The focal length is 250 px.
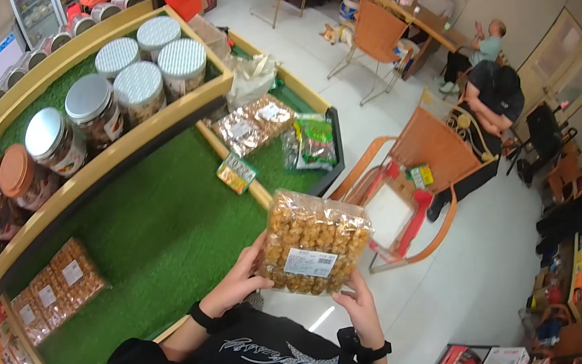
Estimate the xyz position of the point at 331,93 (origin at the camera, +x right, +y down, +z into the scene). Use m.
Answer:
(0.368, -0.784, 2.089)

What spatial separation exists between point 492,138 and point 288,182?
5.776 feet

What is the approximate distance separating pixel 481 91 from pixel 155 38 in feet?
6.798

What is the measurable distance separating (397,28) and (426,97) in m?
0.829

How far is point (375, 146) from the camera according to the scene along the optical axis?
106.1cm

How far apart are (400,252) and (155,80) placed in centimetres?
110.8

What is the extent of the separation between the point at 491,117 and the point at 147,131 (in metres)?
2.091

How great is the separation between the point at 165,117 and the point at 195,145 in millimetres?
434

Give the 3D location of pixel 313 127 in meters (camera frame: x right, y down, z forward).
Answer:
(0.091, -0.220, 0.992)

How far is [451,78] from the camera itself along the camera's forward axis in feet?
7.530

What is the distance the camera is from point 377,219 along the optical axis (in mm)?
1170

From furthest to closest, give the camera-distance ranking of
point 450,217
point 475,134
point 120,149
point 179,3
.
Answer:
point 450,217 > point 475,134 > point 179,3 > point 120,149

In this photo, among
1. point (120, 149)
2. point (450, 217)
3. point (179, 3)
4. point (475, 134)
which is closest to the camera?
point (120, 149)

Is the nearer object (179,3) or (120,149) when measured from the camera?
(120,149)

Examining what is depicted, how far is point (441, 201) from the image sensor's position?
65.51 inches

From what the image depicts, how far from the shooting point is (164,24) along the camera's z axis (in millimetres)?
405

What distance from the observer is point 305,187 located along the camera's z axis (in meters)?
0.982

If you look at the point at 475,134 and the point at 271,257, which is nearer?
the point at 271,257

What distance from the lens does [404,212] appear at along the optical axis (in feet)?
3.944

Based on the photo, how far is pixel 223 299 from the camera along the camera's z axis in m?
0.336

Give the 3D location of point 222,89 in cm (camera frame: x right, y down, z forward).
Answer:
(-14.6, -19.7, 49.1)

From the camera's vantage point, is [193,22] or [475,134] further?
[193,22]

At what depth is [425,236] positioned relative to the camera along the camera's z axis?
69.79 inches
